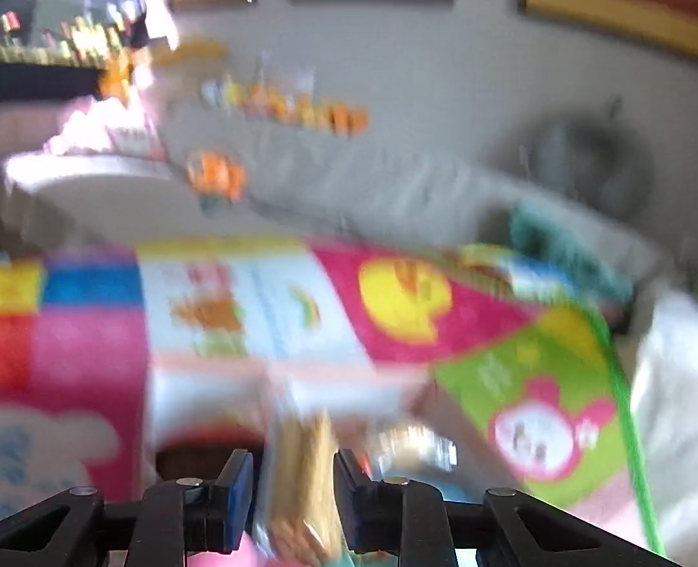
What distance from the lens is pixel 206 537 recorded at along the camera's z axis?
8.6 cm

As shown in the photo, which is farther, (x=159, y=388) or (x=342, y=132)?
(x=342, y=132)

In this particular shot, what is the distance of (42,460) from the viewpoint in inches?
9.22

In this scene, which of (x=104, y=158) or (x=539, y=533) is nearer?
(x=539, y=533)

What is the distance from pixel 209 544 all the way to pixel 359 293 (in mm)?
447

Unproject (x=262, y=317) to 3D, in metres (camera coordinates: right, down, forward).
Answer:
(-0.081, 0.032, 0.448)

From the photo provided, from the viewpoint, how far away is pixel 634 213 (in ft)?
3.288

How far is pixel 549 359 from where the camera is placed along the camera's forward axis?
0.452 metres

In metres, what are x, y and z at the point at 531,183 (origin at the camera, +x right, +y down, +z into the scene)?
(0.450, -0.251, 1.119)

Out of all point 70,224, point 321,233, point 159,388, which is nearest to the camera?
point 159,388

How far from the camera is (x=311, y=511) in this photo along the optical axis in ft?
0.595

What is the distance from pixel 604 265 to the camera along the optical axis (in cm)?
83.2

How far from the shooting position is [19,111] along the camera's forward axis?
63.74 inches

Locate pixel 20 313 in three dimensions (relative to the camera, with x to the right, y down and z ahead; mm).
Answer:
(-275, 18, 340)

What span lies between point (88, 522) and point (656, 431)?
46.1 cm

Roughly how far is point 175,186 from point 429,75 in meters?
0.857

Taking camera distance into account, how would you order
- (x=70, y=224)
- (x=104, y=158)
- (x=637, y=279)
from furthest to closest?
(x=104, y=158), (x=70, y=224), (x=637, y=279)

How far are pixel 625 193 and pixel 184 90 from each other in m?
1.599

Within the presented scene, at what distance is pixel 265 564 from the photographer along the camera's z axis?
15.6cm

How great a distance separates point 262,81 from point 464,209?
108.0cm

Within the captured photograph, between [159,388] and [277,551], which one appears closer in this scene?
[277,551]

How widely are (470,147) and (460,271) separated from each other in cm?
84.2

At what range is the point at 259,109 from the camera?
160.2 centimetres
